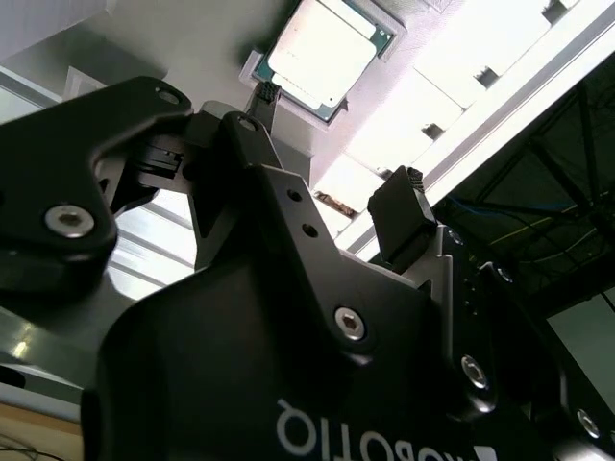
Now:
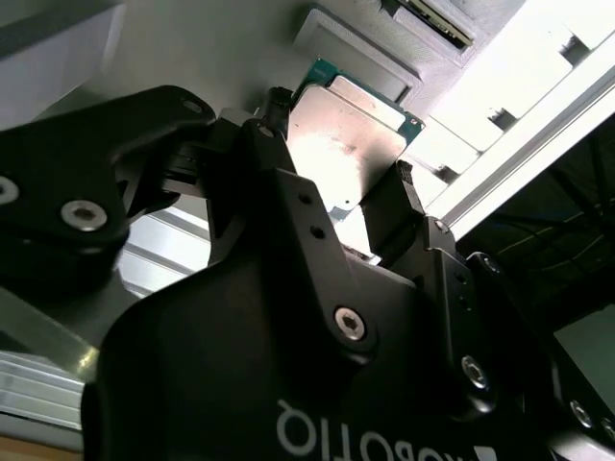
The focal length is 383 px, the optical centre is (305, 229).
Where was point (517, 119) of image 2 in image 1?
[499, 76]
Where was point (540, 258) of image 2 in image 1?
[533, 250]
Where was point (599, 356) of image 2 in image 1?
[584, 346]
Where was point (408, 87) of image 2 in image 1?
[393, 35]
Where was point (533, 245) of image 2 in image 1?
[527, 236]
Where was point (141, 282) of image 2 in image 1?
[135, 234]
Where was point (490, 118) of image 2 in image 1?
[475, 77]
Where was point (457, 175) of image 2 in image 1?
[442, 131]
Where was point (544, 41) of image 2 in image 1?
out of view
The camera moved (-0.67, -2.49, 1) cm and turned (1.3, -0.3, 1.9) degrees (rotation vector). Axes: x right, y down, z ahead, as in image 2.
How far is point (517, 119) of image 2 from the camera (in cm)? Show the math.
Match in image 1: (499, 76)
Lens distortion: small
Corrected for the turn = (499, 76) rotated by (-1.3, 0.3, -1.9) degrees = (495, 79)
Shift in y = 79 - 119 = -40 px
Pixels from centre = 79 - 229 = -150 px
Depth = (focal length * move down - pixels from centre * move ahead) / shift = (383 * (-2.49) - (-150) * 1) / (-40) = (-953.67 - (-150)) / (-40) = -803.67 / (-40) = 20.1 cm
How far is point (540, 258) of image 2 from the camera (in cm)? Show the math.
Match in image 1: (533, 250)
Lens distortion: small
Corrected for the turn = (533, 250) rotated by (-1.3, 0.3, -1.9) degrees = (537, 251)
Shift in y = 251 - 258 = -7 px, too small to triangulate
Estimated depth ~ 137.5 cm
